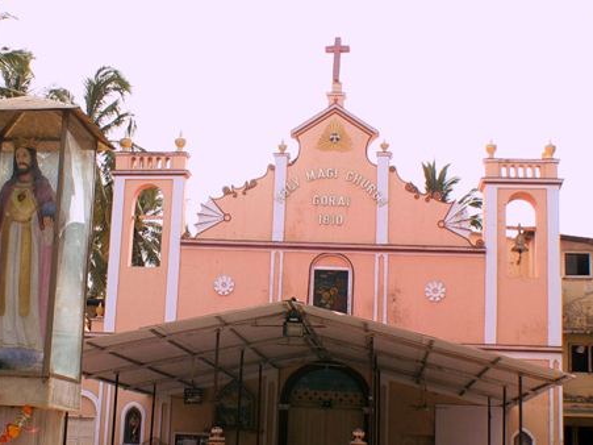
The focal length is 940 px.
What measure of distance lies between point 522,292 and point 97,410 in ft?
32.0

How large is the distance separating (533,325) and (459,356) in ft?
20.4

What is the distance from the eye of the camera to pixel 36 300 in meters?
10.7

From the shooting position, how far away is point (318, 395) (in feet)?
68.8

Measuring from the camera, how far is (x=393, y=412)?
2070cm

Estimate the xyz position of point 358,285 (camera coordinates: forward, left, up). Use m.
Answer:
(20.89, -1.37, -1.39)

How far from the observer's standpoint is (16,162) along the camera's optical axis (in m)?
11.2

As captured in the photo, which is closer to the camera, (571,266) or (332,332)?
(332,332)

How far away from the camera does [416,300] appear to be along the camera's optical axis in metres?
20.8

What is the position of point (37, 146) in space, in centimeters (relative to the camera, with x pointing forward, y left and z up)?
(1125, 314, 92)

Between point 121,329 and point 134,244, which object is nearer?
point 121,329

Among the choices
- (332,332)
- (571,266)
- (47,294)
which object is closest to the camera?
(47,294)

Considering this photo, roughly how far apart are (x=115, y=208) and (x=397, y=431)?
8.06 metres

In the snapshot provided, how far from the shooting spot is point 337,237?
2114 cm

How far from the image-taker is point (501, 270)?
2085 centimetres

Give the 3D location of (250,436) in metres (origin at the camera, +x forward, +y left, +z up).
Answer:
(20.82, 1.02, -4.75)

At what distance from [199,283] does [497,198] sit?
696 cm

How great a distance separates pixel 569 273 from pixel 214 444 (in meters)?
14.9

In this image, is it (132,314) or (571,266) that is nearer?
(132,314)

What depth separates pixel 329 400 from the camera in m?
20.9

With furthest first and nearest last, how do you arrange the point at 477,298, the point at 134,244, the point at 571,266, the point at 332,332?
the point at 134,244, the point at 571,266, the point at 477,298, the point at 332,332

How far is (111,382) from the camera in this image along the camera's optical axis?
17.6 m

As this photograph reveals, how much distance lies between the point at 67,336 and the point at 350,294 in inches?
416
